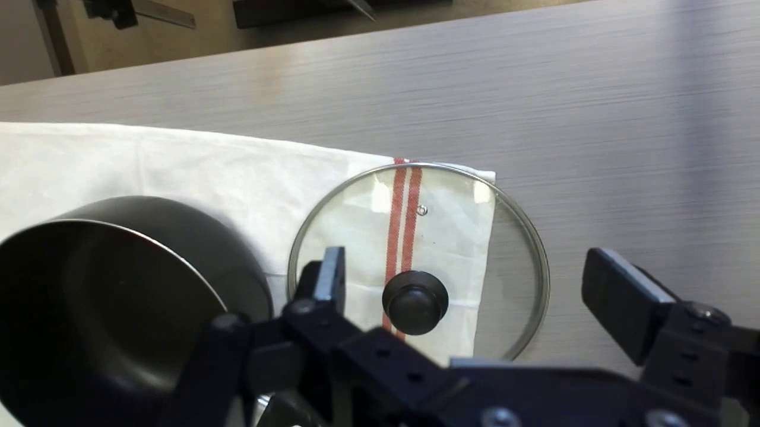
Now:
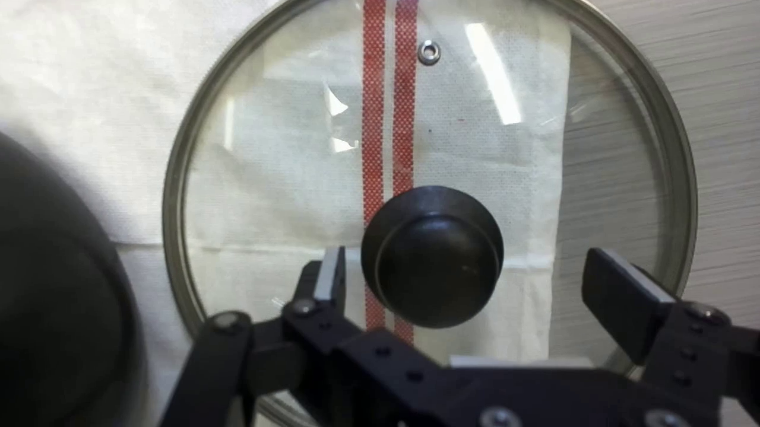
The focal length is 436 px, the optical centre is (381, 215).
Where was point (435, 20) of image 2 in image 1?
[429, 188]
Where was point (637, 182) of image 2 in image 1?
[524, 270]
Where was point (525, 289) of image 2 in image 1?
[464, 315]
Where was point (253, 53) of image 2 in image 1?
[339, 193]
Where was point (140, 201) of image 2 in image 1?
[276, 254]
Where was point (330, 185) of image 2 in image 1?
[370, 256]
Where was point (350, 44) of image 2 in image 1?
[386, 194]
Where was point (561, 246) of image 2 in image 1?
[484, 296]
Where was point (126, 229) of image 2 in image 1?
[269, 267]
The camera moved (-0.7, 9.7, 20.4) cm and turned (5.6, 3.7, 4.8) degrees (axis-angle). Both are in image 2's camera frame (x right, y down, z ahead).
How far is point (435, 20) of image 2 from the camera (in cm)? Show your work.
Same point in image 1: (429, 188)
Lens distortion: small
With the camera's turn undone = (429, 188) rotated by (-5.6, -3.7, -4.8) degrees = (400, 228)
Shift in y = 228 - 20 = 208 px
Pixels from centre = 228 - 215 = 13 px
Depth = (focal length * move down - pixels from centre * move ahead) / shift = (436 * 9.7 - 13 * 20.4) / 208 = (4229.2 - 265.2) / 208 = 3964 / 208 = 19.1 cm
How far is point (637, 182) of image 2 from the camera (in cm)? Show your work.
Same point in image 1: (524, 270)
Lens distortion: small
With the camera's turn undone = (524, 270) rotated by (-5.6, -3.7, -4.8) degrees = (501, 301)
Shift in x = 501 - 637 = -136 px
Pixels from centre = 501 - 381 = 120 px
Depth = (focal length * move right - pixels from centre * move ahead) / shift = (436 * (-0.7) - 120 * 20.4) / (-136) = (-305.2 - 2448) / (-136) = -2753.2 / (-136) = 20.2 cm
